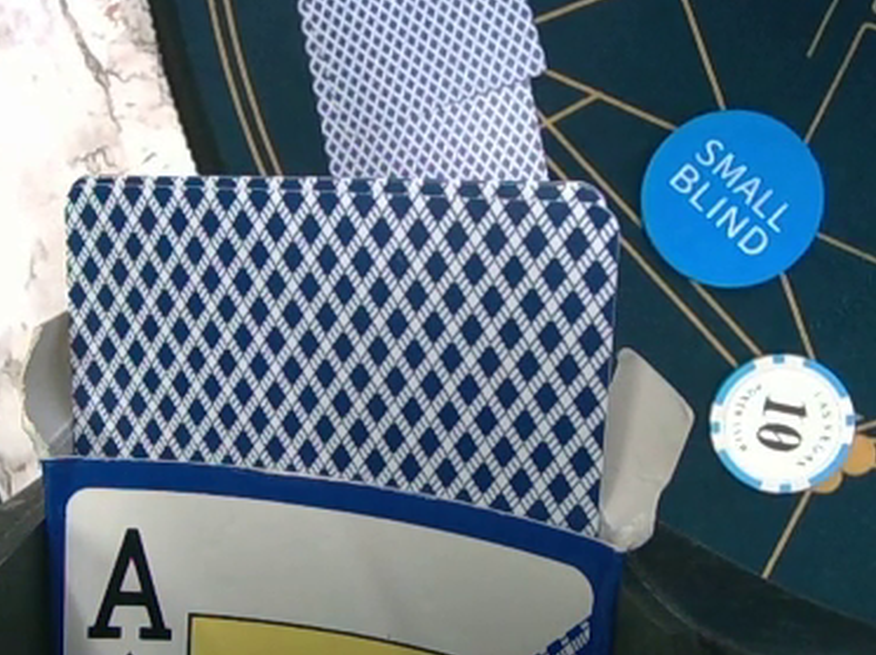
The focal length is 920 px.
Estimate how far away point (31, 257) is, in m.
0.30
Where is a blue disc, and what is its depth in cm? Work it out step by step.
Position in the image: (731, 191)
Endpoints: (669, 262), (795, 136)
Span in pixels = √((795 − 669)² + (262 − 136)²) = 178 px
Physical span ≈ 5.0 cm
Depth = focal length × physical span / span in pixels = 920 × 5.0 / 178 = 25.8 cm
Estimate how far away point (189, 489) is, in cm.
10.2
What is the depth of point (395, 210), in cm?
9.8
